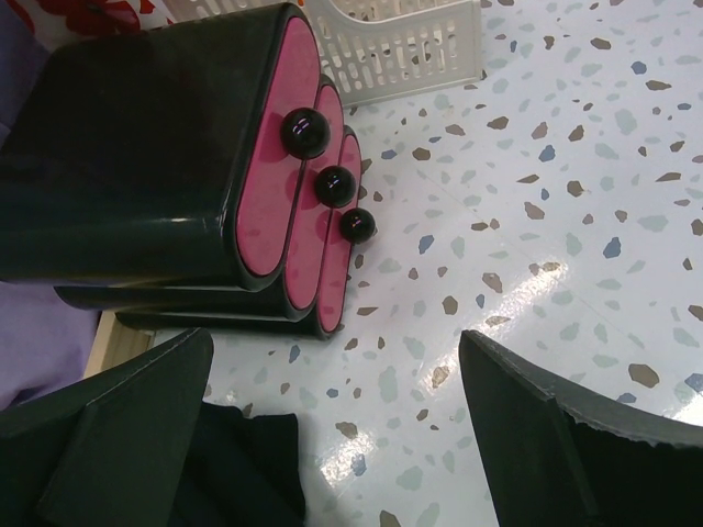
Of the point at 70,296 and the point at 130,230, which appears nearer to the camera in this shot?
the point at 130,230

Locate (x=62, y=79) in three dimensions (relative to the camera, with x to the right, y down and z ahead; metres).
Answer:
(-0.209, -0.132, 0.299)

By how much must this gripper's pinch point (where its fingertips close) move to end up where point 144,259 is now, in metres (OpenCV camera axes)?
(-0.107, -0.028, 0.082)

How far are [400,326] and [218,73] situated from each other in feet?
0.739

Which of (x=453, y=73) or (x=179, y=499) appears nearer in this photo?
(x=179, y=499)

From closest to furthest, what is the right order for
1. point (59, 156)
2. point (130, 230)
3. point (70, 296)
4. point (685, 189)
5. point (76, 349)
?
1. point (130, 230)
2. point (59, 156)
3. point (70, 296)
4. point (685, 189)
5. point (76, 349)

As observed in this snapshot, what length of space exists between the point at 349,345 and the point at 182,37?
0.255 meters

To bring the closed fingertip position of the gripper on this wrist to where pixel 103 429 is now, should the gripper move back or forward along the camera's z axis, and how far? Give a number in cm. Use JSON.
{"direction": "back", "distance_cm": 6.4}

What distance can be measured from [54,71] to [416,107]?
0.311m

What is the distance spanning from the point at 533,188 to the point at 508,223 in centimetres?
4.0

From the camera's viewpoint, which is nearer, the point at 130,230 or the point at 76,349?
the point at 130,230

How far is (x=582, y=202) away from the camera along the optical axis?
1.152 feet

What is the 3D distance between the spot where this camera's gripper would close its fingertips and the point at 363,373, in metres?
0.206

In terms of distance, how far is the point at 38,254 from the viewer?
0.250 metres

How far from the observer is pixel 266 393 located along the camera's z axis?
0.360 m

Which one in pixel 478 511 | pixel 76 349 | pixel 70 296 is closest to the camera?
pixel 478 511

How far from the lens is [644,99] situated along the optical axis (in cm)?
37.3

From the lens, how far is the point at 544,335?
1.043ft

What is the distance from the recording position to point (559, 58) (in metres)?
0.415

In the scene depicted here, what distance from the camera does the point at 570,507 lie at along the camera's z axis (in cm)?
7.3

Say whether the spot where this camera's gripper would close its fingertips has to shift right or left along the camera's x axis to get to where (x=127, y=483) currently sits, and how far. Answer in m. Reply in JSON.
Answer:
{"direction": "left", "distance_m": 0.042}

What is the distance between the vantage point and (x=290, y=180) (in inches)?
10.48

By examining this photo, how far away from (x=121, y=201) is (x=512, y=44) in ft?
1.325

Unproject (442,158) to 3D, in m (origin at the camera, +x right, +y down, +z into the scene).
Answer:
(0.079, -0.103, 0.406)

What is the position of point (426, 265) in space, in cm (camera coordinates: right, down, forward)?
(5.8, -0.2, 36.7)

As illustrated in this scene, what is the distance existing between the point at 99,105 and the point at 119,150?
5.0cm

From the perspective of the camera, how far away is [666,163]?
0.345m
